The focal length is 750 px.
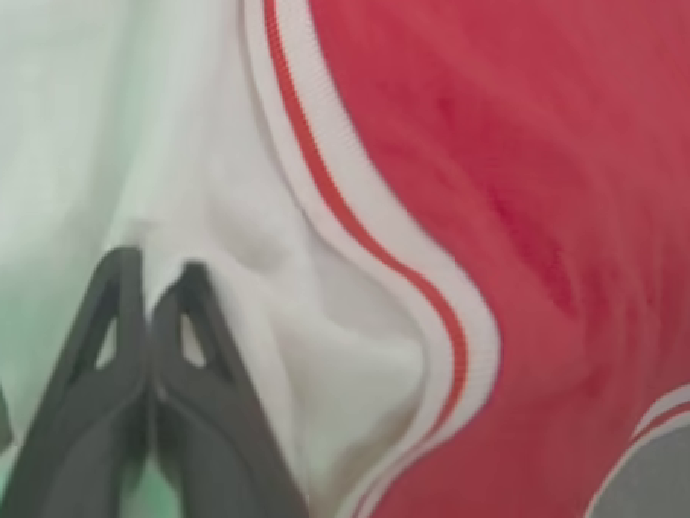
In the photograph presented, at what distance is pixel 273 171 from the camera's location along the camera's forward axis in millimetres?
123

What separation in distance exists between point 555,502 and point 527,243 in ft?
0.193

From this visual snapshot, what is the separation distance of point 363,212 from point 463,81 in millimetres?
41

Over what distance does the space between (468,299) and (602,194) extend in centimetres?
5.7

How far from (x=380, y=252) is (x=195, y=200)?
3.7cm

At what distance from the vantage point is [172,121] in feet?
0.348

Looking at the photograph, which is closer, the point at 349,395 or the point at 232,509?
the point at 232,509

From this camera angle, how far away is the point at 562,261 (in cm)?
17.1

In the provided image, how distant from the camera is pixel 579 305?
0.174 meters

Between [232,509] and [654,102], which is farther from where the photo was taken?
[654,102]

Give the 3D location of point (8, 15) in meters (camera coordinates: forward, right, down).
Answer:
(0.093, -0.046, -0.033)

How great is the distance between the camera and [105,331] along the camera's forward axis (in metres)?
0.083

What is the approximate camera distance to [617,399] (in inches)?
7.75

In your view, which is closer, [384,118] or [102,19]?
[102,19]

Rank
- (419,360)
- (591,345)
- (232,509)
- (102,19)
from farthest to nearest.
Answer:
(591,345) → (419,360) → (102,19) → (232,509)

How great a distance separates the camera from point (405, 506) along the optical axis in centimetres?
15.2

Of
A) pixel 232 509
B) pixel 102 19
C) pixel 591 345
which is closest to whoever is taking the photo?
pixel 232 509

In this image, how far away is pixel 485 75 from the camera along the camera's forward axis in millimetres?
165

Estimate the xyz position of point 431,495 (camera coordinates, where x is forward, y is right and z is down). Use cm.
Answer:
(15.6, 1.5, 4.4)

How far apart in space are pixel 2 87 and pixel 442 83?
8.8 centimetres

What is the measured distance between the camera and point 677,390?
0.235m

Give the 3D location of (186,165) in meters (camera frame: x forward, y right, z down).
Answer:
(0.108, -0.023, -0.013)

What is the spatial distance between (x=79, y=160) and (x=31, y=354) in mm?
28
